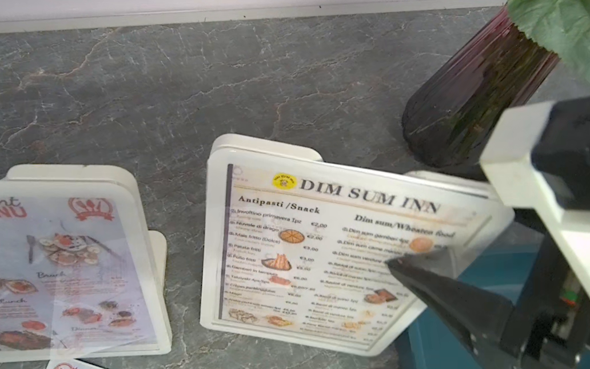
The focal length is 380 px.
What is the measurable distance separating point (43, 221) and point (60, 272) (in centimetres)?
5.2

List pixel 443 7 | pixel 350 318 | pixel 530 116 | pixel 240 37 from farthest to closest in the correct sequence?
pixel 443 7, pixel 240 37, pixel 350 318, pixel 530 116

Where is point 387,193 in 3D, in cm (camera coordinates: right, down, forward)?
(4.7, 0.4, 20.4)

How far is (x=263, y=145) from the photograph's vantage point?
7.57 inches

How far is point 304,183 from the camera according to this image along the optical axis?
20.4 cm

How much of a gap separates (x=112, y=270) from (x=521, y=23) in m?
0.30

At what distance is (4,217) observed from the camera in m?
0.18

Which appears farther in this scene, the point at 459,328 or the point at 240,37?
the point at 240,37

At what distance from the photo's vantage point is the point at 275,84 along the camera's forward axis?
482 mm

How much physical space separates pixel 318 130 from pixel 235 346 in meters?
0.24

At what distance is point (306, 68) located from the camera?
1.642 ft

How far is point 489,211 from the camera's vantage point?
0.688ft

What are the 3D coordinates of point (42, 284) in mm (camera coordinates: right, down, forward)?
(-161, 59, 232)

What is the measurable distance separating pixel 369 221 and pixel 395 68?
1.176 ft

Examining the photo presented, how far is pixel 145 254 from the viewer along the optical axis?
0.728 ft

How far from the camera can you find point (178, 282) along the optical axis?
367 millimetres

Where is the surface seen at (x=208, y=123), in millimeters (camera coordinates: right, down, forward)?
(-102, -67, 442)

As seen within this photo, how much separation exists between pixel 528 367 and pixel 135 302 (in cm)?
23.4

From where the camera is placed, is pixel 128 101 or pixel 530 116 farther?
pixel 128 101

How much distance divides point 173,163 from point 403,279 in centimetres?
27.8

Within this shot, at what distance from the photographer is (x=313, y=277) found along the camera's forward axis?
0.27 m

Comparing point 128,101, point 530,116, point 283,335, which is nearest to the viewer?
point 530,116

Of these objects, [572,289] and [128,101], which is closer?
[572,289]
